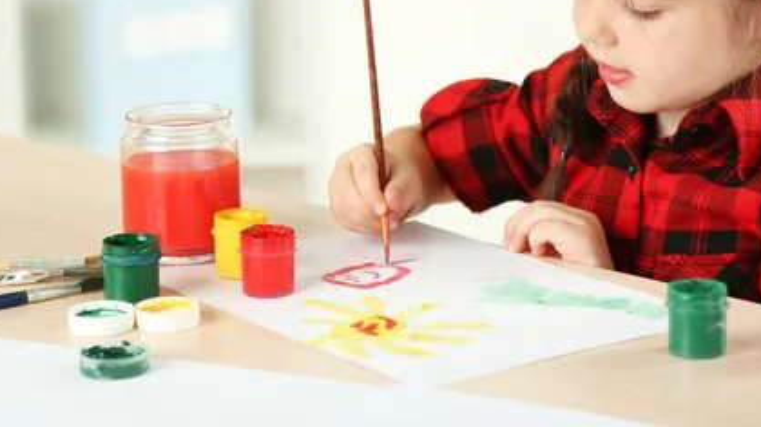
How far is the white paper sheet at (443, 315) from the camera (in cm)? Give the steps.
Opposite edges: (162, 273), (664, 330)
True size ≈ 26.6 cm
Size in the image = sqrt((664 - 162)^2 + (330 - 273)^2) = 505 px
Focal length ≈ 2840 px
Distance = focal length * true size / size in the image = 2840 * 26.6 / 505 = 149.6 cm
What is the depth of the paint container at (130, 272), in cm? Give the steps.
Opposite edges: (131, 232), (131, 303)
True size ≈ 3.8 cm
Size in the image = 303 - 232 = 71 px
Distance = focal length * true size / size in the image = 2840 * 3.8 / 71 = 152.0 cm
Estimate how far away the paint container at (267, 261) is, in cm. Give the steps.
Opposite edges: (267, 223), (267, 298)
True size ≈ 4.0 cm
Size in the image = 298 - 223 = 75 px
Distance = focal length * true size / size in the image = 2840 * 4.0 / 75 = 151.5 cm
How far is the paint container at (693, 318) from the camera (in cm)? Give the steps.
Opposite edges: (697, 278), (697, 359)
True size ≈ 4.0 cm
Size in the image = 359 - 278 = 81 px
Distance = focal length * true size / size in the image = 2840 * 4.0 / 81 = 140.2 cm
